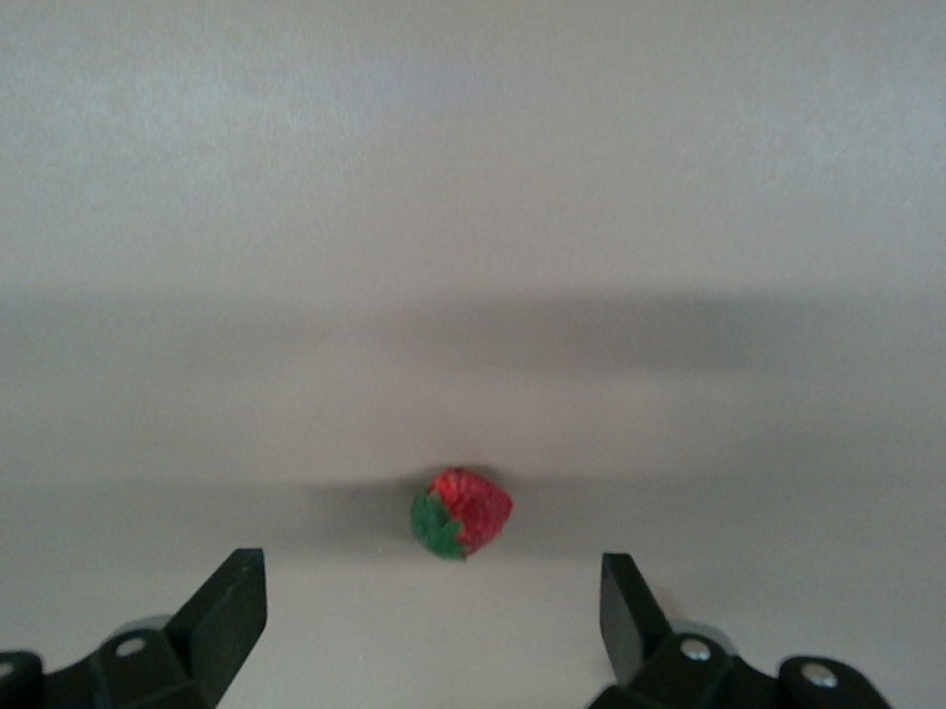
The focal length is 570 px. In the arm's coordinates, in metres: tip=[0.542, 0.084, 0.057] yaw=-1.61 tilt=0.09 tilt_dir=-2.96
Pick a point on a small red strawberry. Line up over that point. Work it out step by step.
Small red strawberry: at (464, 510)
Spot straight below the gripper: (442, 500)
Gap right in the picture: about 0.007 m
Gap up in the picture: about -0.003 m
Picture right, in the arm's axes = (cos(yaw), sin(yaw)) = (cos(-1.61), sin(-1.61)) = (-0.039, -0.999)
Picture up, in the arm's axes = (-sin(yaw), cos(yaw)) = (0.999, -0.039)
Move = gap right * picture right + gap up * picture up = 0.007 * (-0.039, -0.999) + (-0.003) * (0.999, -0.039) = (-0.003, -0.007) m
New position = tip + move = (0.542, 0.084) + (-0.003, -0.007) = (0.539, 0.077) m
Length of the move = sqrt((-0.003)^2 + (-0.007)^2) = 0.008 m
Lined up before moving (within 0.02 m)? 0.008 < 0.02, so yes
